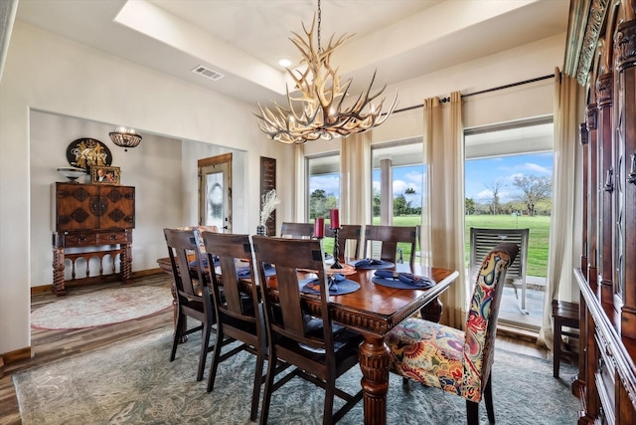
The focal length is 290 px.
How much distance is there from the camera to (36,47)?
2.57 metres

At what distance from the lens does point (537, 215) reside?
9.53 ft

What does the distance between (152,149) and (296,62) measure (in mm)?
3756

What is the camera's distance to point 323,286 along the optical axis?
4.72 ft

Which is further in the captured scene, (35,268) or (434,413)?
(35,268)

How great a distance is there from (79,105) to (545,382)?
15.0 feet

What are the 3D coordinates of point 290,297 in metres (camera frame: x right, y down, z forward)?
(-0.14, 0.44, 1.54)

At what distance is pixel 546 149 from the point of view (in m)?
2.87

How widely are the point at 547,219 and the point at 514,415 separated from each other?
6.16 feet

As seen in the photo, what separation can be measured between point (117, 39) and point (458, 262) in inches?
158

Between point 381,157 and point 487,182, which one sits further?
point 381,157

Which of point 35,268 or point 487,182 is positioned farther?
point 35,268

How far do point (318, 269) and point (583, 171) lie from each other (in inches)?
71.9

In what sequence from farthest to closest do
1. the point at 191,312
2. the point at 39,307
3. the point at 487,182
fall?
the point at 39,307
the point at 487,182
the point at 191,312

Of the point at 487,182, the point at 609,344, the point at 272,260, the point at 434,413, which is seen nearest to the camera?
the point at 609,344

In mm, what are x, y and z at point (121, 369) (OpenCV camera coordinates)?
(-1561, 1248, 2322)

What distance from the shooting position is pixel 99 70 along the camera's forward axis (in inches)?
115

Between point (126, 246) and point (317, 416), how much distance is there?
4799 mm

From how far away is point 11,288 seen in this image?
2.45 metres

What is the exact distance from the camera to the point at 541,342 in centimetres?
269

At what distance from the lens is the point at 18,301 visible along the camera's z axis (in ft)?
8.14

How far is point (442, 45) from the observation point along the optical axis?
2822mm

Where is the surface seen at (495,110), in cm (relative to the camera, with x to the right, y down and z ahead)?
(183, -104, 301)
